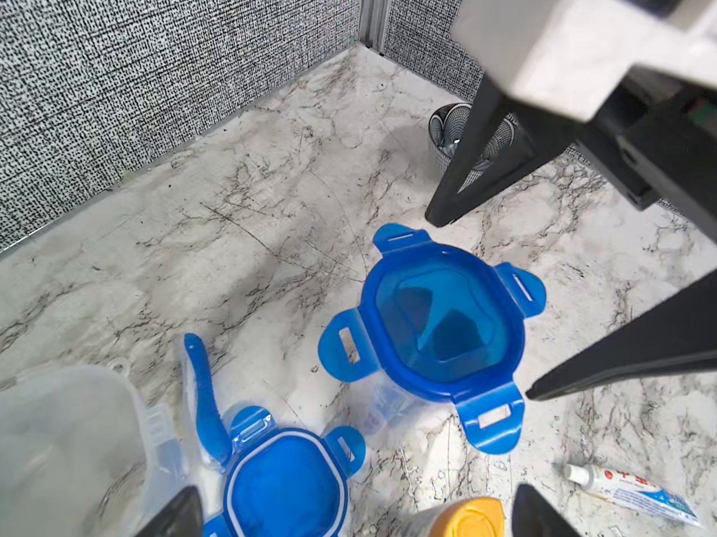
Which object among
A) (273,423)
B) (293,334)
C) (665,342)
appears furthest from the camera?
(293,334)

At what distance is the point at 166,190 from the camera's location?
39.7 centimetres

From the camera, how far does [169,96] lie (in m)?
0.432

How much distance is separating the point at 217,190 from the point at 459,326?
0.315 m

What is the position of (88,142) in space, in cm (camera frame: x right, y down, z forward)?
(-27.2, -11.8, 38.0)

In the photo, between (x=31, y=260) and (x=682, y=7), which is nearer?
(x=682, y=7)

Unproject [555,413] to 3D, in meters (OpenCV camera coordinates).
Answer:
(0.169, 0.118, 0.324)

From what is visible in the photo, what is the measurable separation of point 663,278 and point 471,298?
0.367 m

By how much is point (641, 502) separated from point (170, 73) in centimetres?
57.5

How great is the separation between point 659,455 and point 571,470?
0.094m

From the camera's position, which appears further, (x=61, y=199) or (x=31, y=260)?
(x=61, y=199)

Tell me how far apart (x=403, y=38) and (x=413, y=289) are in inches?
22.99

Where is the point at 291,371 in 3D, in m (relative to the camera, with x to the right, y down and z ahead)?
(-0.055, 0.081, 0.309)

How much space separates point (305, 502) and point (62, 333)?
0.233m

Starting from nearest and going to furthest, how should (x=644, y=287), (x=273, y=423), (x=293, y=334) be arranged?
(x=273, y=423)
(x=293, y=334)
(x=644, y=287)

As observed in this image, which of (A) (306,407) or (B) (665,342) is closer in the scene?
(B) (665,342)

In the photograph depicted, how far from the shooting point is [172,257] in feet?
1.160

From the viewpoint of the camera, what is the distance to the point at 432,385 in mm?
168

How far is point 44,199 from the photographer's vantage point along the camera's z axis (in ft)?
1.204

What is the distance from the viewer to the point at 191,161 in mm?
425

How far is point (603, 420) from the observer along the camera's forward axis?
1.074 ft

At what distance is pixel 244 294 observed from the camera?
1.124ft

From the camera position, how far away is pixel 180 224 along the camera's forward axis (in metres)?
0.376
